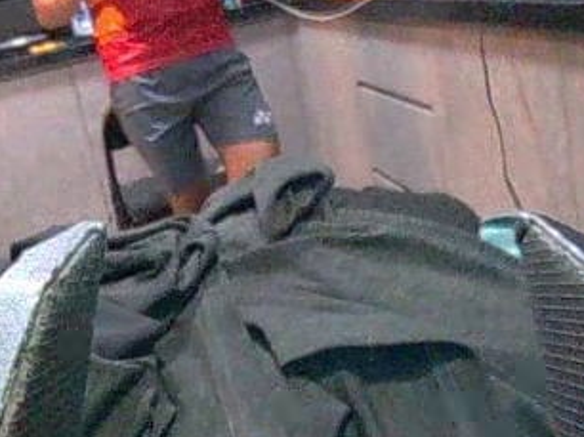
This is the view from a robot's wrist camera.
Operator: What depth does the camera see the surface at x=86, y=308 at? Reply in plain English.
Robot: 0.100 m.
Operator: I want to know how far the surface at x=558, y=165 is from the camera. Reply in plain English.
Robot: It's about 1.175 m away.
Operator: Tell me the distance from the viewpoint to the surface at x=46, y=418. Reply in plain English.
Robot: 0.083 m from the camera.
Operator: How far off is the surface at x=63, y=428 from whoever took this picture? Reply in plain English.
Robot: Close to 0.089 m.
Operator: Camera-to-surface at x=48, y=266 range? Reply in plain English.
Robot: 0.092 m or so.
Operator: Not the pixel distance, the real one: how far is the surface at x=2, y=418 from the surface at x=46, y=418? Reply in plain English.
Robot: About 0.010 m apart.
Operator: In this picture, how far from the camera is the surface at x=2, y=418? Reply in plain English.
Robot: It's 0.073 m away.
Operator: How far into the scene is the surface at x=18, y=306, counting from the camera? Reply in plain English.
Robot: Close to 0.085 m.
